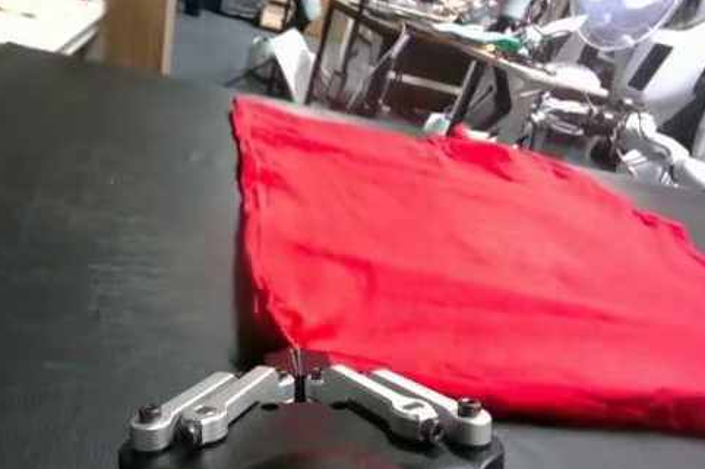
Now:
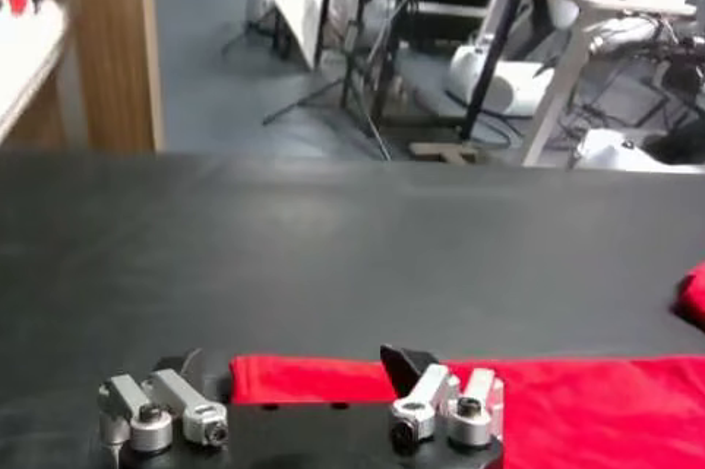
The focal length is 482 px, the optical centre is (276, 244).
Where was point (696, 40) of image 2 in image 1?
[606, 115]
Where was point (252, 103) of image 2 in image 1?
hidden
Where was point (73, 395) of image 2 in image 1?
[113, 147]
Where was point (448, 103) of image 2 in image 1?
hidden
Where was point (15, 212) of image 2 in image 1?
[75, 81]
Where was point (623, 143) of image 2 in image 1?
hidden
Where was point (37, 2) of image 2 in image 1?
out of view
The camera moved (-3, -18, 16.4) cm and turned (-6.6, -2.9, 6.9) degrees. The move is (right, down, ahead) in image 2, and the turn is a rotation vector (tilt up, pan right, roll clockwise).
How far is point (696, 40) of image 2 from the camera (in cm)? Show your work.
Match in image 1: (606, 115)
Lens distortion: small
With the camera's turn undone = (606, 115) rotated by (6.6, 2.9, -6.9) degrees = (636, 3)
Disparity in x = 636 − 696 = -60 px
Pixels from centre = 636 − 276 = 360 px
Depth = (focal length × move right − pixels from centre × move ahead) ÷ disparity = (482 × (-3) − 360 × 16.4) ÷ (-60) = (-1446 − 5904) ÷ (-60) = -7350 ÷ (-60) = 122.5 cm
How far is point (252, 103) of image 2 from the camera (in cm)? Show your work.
Match in image 1: hidden, so can't triangulate
Depth ≈ 242.2 cm
